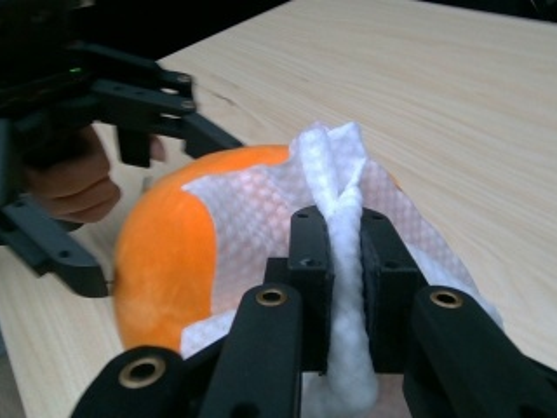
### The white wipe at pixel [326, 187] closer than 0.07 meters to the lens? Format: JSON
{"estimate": false}

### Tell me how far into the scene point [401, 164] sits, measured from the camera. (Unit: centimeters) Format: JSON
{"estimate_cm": 29.7}

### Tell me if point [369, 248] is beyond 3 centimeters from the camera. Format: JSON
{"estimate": true}

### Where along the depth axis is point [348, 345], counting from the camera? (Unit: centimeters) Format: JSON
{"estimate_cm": 7.8}

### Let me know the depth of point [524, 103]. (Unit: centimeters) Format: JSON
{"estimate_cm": 32.4}

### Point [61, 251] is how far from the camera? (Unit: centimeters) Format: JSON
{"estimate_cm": 12.8}

